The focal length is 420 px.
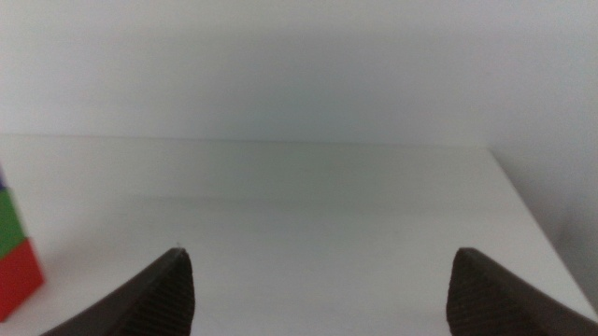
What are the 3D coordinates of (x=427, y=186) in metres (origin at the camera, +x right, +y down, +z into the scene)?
(0.163, 0.024, 0.538)

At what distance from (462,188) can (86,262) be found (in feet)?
1.420

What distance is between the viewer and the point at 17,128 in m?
0.682

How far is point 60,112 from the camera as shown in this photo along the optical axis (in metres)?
0.660

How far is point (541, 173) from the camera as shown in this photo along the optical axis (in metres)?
0.636

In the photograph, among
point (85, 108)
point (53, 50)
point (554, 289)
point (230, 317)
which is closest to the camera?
point (230, 317)

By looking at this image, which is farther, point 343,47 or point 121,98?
point 121,98

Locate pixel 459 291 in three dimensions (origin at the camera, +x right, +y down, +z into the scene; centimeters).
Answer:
(4.2, 3.3, 11.3)

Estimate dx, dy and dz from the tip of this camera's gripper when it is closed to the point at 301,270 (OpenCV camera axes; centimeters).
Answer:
(-0.5, 6.5, 27.8)

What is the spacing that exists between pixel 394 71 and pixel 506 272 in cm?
51.4

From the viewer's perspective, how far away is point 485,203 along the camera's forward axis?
0.506 m

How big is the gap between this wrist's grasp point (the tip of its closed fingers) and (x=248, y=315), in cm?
25.1

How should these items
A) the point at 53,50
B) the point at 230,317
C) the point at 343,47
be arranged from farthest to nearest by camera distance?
the point at 53,50 > the point at 343,47 > the point at 230,317

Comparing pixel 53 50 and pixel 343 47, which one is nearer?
pixel 343 47

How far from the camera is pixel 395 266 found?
40.3cm

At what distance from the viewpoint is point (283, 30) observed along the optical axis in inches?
22.19

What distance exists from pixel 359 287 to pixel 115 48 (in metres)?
0.470

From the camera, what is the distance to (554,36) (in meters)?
0.542

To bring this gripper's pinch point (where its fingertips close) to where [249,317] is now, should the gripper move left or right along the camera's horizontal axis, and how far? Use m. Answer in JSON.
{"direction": "left", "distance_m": 0.047}

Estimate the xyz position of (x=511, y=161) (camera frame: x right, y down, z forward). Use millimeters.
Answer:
(317, -8, 634)

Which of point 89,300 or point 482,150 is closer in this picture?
point 89,300

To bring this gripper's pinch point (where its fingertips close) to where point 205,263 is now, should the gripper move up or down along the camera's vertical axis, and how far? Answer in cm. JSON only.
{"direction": "down", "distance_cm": 6.0}

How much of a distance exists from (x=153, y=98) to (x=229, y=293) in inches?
14.65

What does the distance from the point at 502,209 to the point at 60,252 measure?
47.5cm

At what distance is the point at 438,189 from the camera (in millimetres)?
530

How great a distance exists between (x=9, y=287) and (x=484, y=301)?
1.252 feet

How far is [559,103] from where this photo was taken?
0.584 m
